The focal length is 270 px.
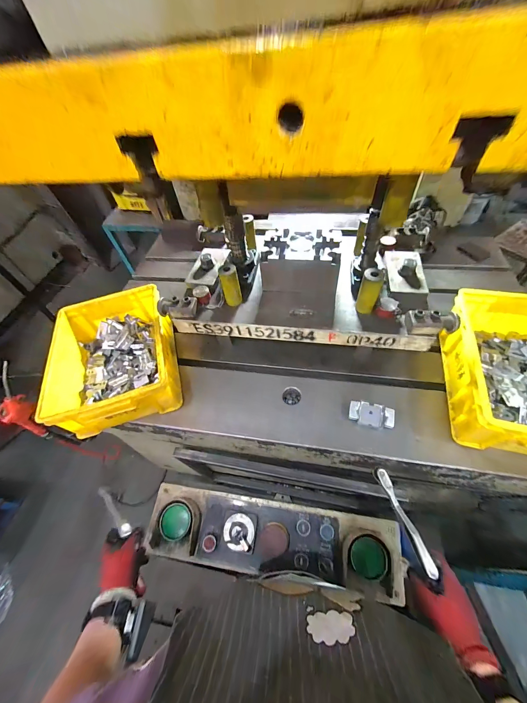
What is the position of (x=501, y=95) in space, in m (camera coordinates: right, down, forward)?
(0.173, -0.187, 0.194)

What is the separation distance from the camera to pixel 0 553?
131.8cm

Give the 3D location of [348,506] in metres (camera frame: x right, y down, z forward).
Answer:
(0.373, 0.685, 1.175)

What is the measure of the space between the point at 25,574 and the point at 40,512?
0.908 feet

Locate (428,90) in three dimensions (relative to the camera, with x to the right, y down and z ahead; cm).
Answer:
(12.2, -19.3, 19.7)

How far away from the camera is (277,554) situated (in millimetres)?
567

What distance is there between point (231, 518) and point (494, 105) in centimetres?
74.1

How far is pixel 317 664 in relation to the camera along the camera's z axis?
8.81 inches

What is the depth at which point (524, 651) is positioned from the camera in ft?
2.998

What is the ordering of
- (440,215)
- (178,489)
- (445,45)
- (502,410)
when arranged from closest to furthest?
1. (445,45)
2. (502,410)
3. (178,489)
4. (440,215)

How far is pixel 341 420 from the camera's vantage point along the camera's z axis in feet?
1.990

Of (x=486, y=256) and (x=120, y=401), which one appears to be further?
(x=486, y=256)

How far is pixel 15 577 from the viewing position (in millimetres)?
1358

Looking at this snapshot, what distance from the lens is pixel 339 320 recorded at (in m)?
0.593

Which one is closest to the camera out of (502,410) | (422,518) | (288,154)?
(288,154)

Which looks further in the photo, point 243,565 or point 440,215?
point 440,215

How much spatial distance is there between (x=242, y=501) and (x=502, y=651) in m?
1.166

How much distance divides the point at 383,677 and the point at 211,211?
0.601 meters

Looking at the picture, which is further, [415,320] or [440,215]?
[440,215]

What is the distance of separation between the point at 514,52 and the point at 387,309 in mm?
418

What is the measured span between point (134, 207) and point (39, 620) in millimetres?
1971

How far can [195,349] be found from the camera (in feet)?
2.434

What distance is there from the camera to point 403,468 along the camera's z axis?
1.851 ft
